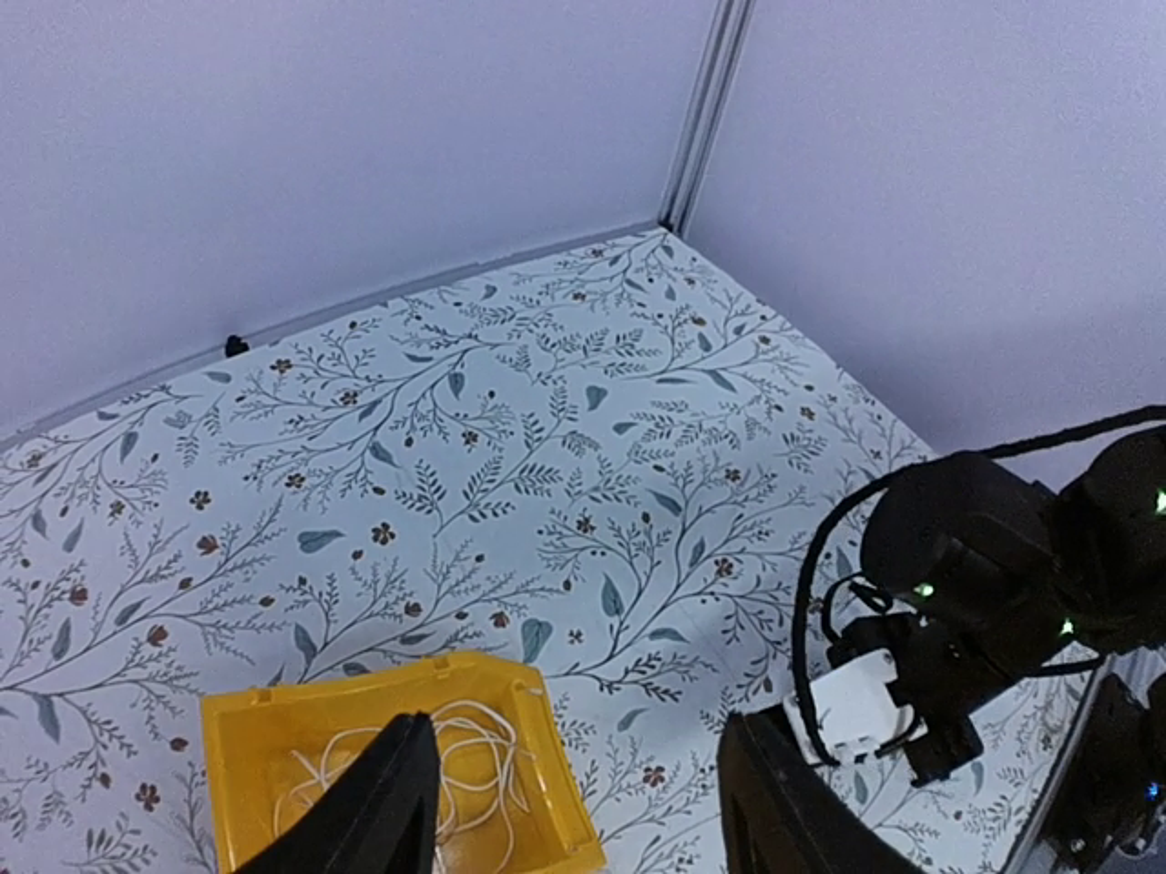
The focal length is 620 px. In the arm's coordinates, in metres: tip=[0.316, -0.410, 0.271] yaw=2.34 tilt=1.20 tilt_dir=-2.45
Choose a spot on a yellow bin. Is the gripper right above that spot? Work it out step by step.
Yellow bin: pixel (252, 729)
Spot straight below the gripper: (483, 845)
Error right in the image ~ -0.119 m
Error up in the image ~ 0.036 m
Image right, in the arm's axes = (cos(yaw), sin(yaw)) = (cos(2.34), sin(2.34)) = (-0.696, 0.718)
Image up, in the arm's axes = (-sin(yaw), cos(yaw)) = (-0.718, -0.696)
Move = error right * image right + error up * image up = -0.119 * (-0.696, 0.718) + 0.036 * (-0.718, -0.696) = (0.057, -0.110) m
Target = tip + move = (0.316, -0.410) + (0.057, -0.110) = (0.373, -0.520) m
Distance to move = sqrt(0.057**2 + (-0.110)**2) = 0.124 m
Lined up (within 0.02 m)? 0.124 >= 0.02, so no
